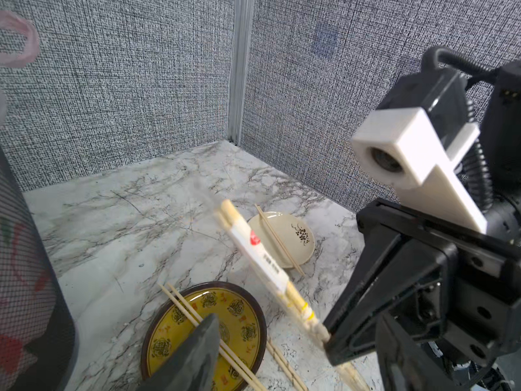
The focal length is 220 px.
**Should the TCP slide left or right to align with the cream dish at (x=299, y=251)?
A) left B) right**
B

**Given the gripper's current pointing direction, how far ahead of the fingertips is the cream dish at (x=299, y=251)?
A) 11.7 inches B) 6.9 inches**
A

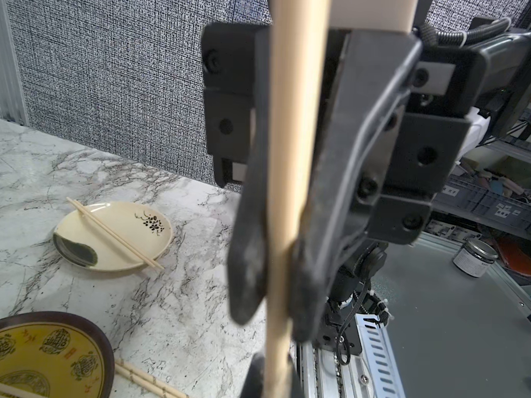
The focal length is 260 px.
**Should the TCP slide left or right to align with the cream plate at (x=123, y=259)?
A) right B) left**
B

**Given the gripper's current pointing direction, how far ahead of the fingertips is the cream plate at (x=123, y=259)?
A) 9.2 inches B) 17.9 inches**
A

